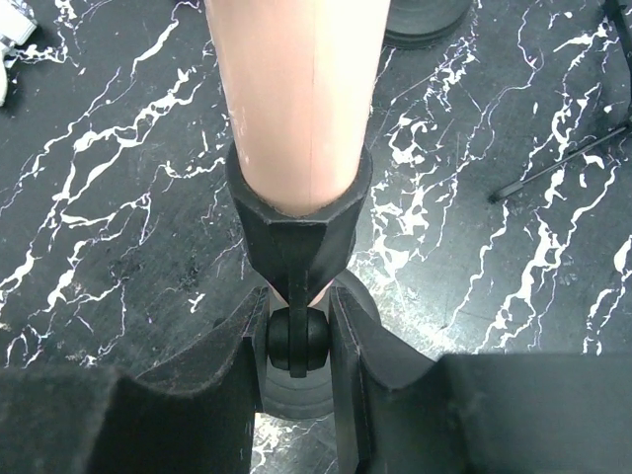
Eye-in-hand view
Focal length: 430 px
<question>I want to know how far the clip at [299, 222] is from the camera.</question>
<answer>It's 0.106 m away.</answer>
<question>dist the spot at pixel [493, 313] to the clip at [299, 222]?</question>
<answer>The distance is about 0.258 m.</answer>
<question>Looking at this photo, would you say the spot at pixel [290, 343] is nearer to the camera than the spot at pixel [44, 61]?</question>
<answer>Yes</answer>
